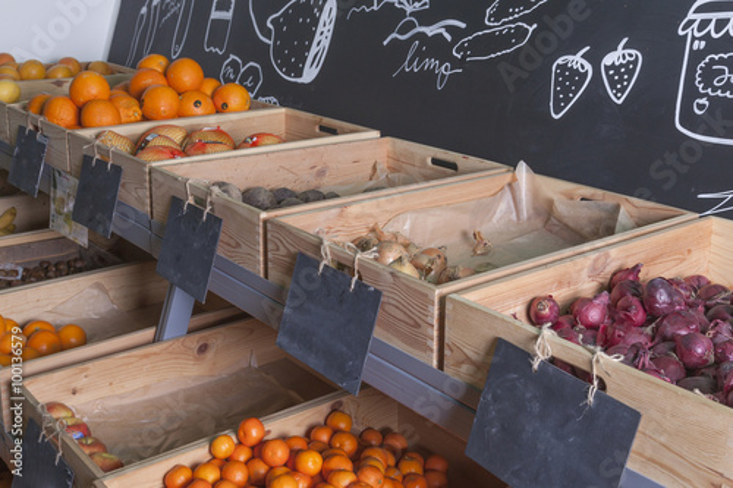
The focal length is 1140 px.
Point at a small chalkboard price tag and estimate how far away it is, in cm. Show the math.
Position in the image: (329, 321)
Endpoints: (307, 255), (352, 393)
Size in the image = sqrt((352 - 307)^2 + (393 - 255)^2) = 145 px
Physical size: about 17.4 cm
Distance = focal length * physical size / size in the image = 1140 * 17.4 / 145 = 136.8 cm
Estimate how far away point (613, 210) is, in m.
1.62
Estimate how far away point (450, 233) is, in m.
1.68
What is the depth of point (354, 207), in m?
1.58
